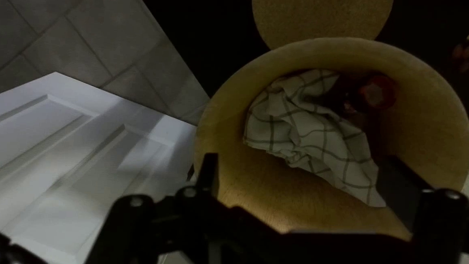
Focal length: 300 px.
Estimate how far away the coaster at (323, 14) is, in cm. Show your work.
True size ≈ 17.8 cm
Opposite edges: (254, 18), (387, 18)
Size in pixels = 387 − 254 = 133 px
Depth = focal length × true size / size in pixels = 300 × 17.8 / 133 = 40.2 cm
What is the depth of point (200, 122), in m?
0.334
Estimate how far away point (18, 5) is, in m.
1.205
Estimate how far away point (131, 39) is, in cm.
119.9
